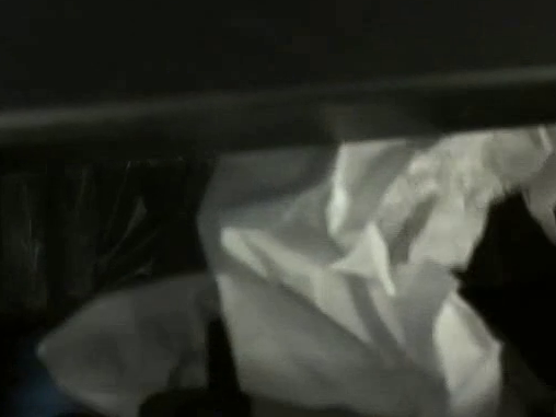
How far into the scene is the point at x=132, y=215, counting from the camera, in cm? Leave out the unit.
44.6
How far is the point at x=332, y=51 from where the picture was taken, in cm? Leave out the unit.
8.7
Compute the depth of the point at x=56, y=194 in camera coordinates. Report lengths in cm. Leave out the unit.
43.9
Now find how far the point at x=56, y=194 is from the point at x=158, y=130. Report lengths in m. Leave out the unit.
0.370
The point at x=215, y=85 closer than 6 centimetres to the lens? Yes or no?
No
